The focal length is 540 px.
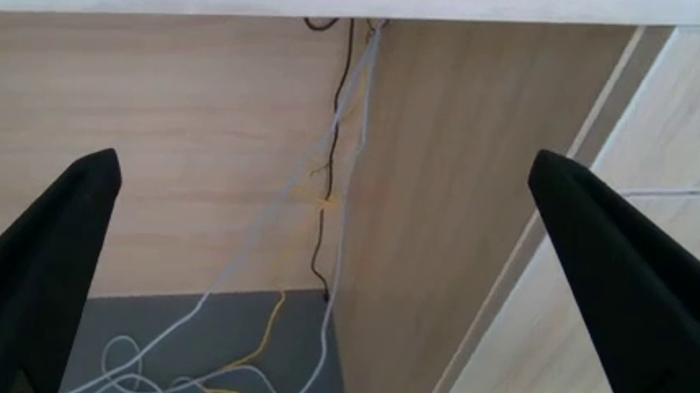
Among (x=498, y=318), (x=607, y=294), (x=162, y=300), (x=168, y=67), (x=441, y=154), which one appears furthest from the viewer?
(x=162, y=300)

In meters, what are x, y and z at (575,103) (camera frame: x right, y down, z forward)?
(0.152, -0.064, 0.383)

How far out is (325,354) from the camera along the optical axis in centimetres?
112.6

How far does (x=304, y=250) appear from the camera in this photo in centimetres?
111.8

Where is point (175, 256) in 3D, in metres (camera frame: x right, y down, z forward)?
(-0.362, 0.126, 1.087)

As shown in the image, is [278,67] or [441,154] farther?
[278,67]

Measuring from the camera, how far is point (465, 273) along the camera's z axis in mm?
555

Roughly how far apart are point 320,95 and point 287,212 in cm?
27.8

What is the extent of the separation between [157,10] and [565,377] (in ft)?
1.904

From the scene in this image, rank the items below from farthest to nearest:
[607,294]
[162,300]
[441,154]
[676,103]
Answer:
[162,300], [441,154], [676,103], [607,294]

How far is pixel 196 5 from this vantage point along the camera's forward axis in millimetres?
241

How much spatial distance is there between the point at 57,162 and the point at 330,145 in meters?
0.469

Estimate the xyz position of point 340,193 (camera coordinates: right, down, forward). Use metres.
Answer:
(-0.019, -0.006, 1.004)

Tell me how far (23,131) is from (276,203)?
45.3 centimetres

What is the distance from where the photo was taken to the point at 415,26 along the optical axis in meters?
0.670

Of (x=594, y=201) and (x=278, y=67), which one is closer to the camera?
(x=594, y=201)

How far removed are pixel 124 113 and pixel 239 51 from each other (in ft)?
0.700

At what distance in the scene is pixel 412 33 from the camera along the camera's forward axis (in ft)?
2.239

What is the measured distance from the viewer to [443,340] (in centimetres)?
61.6

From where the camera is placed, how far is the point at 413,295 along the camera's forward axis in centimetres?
70.4

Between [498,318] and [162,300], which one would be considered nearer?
[498,318]

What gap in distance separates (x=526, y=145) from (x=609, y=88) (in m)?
0.095

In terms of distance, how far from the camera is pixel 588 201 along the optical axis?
0.118 meters
